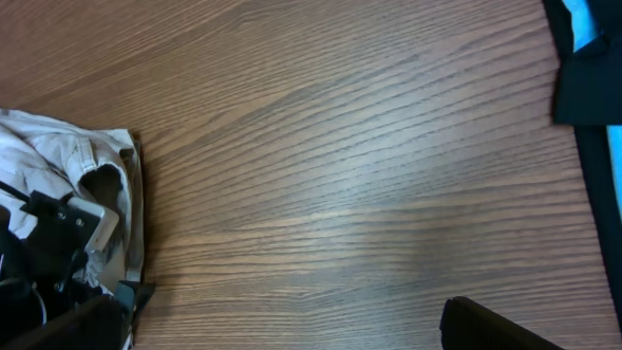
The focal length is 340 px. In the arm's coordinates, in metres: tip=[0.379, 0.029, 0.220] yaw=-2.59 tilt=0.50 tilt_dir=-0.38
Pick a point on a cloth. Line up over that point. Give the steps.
Cloth: pixel (57, 159)
Where the gripper would land: (358, 219)
Error right in the image ≈ -0.280 m
Error up in the image ≈ 0.054 m
Image right, in the arm's axes = (cos(yaw), sin(yaw)) = (cos(-2.59), sin(-2.59)) = (-0.852, -0.524)
Image up, in the arm's axes = (-sin(yaw), cos(yaw)) = (0.524, -0.852)
Move = error right · image right + error up · image up = -0.280 · (-0.852, -0.524) + 0.054 · (0.524, -0.852) = (0.267, 0.101) m
Goal = tip + move = (0.379, 0.029) + (0.267, 0.101) = (0.646, 0.130) m
Length of the move = √(0.267² + 0.101²) = 0.285 m
Lined up to begin with (within 0.02 m)? 0.285 ≥ 0.02, so no
